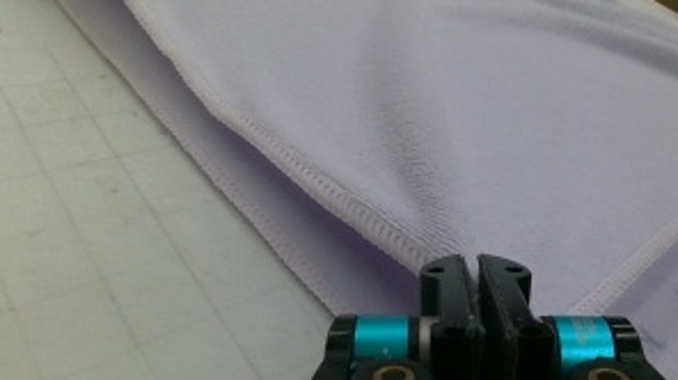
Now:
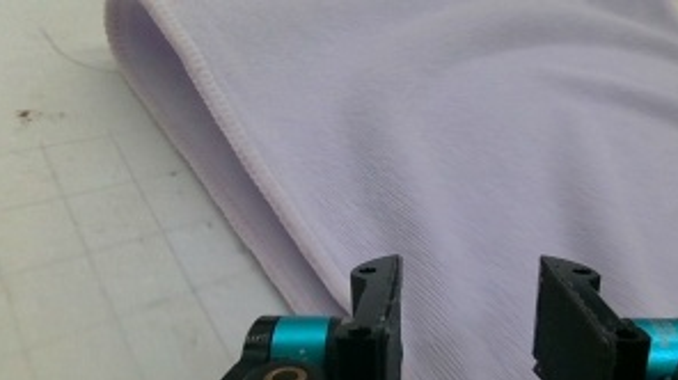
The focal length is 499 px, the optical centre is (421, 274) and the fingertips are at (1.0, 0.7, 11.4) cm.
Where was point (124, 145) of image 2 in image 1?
[58, 54]
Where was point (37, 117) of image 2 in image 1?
out of view
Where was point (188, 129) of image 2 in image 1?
[118, 41]
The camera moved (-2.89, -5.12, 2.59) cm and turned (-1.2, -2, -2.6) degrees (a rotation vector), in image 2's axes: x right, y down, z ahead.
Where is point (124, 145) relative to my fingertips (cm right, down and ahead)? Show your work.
Same point in image 1: (58, 54)
Lens distortion: small
Without the rotation = (58, 54) rotated by (1.2, 2, 2.6) degrees = (91, 31)
Shift in y = 31 - 145 = -114 px
Pixels from centre = 31 - 274 = -243 px
Depth = (focal length × move down - pixels from centre × move ahead) / shift = (499 × (-5.12) - (-243) × 2.59) / (-114) = (-2554.88 - (-629.37)) / (-114) = -1925.51 / (-114) = 16.9 cm
Right of the camera = (x - centre x) × depth / focal length = (124 - 421) × 16.9 / 499 = -10.1 cm
Down from the camera = (y - centre y) × depth / focal length = (145 - 274) × 16.9 / 499 = -4.4 cm
From the fingertips = (right, down, depth) - fingertips = (-10.1, -4.4, 16.9) - (1.0, 0.7, 11.4) = (-11.1, -5.1, 5.5) cm
Would the fingertips close on that exact spot? no
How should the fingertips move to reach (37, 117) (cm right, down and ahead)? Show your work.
Same point in image 1: out of view, so can't triangulate
Estimated depth ≈ 16.3 cm
Right of the camera ≈ -12.7 cm
Down from the camera ≈ -5.2 cm
From the fingertips = (right, down, depth) - fingertips = (-12.7, -5.2, 16.3) - (1.0, 0.7, 11.4) = (-13.7, -5.9, 4.9) cm
Would the fingertips close on that exact spot? no
